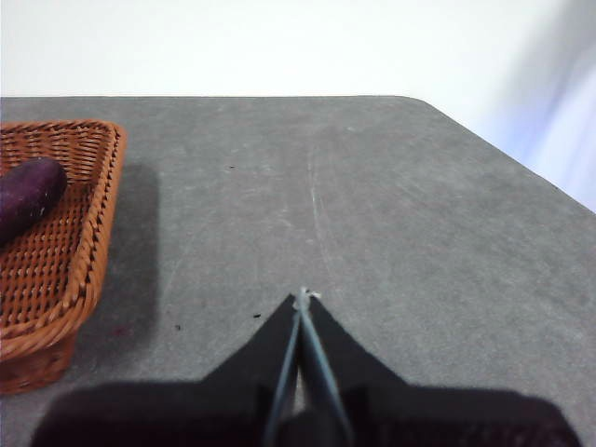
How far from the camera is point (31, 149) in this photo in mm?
396

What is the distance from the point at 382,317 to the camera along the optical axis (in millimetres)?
309

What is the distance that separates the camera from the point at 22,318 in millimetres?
269

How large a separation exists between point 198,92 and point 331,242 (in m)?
0.447

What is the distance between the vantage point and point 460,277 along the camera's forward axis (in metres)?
0.354

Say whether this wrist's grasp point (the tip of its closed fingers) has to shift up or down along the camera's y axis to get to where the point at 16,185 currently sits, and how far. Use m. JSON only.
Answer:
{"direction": "up", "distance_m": 0.058}

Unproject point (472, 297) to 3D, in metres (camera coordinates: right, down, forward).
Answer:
(0.132, 0.060, 0.334)

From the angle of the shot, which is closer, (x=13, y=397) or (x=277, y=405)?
(x=277, y=405)

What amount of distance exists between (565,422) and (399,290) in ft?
0.939

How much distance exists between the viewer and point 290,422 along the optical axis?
0.344ft

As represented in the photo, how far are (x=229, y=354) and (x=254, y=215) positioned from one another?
17.0 centimetres

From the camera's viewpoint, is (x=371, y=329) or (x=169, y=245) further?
(x=169, y=245)

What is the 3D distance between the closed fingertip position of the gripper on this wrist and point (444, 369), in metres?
0.187

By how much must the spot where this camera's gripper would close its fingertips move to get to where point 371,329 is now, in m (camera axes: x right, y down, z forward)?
(0.046, 0.046, 0.175)

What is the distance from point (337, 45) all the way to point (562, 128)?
0.530 meters

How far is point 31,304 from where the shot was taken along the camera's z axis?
279 millimetres

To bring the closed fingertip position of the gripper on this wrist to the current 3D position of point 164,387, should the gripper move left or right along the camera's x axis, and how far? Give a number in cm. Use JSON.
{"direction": "left", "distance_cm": 2.0}

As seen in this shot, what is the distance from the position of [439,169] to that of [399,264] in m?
0.220

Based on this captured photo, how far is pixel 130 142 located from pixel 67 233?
0.222 meters

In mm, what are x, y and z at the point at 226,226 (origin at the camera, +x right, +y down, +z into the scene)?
(-74, 4, 394)

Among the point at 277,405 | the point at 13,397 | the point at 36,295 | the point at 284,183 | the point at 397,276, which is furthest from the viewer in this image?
the point at 284,183

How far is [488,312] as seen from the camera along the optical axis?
1.055 feet

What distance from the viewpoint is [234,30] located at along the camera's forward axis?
664 mm

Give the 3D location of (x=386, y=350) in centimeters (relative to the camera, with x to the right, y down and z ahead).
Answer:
(5.4, 8.6, 28.3)

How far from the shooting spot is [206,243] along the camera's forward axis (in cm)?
37.0

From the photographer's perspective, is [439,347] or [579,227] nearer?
[439,347]

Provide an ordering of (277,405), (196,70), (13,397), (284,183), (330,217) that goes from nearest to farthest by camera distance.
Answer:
1. (277,405)
2. (13,397)
3. (330,217)
4. (284,183)
5. (196,70)
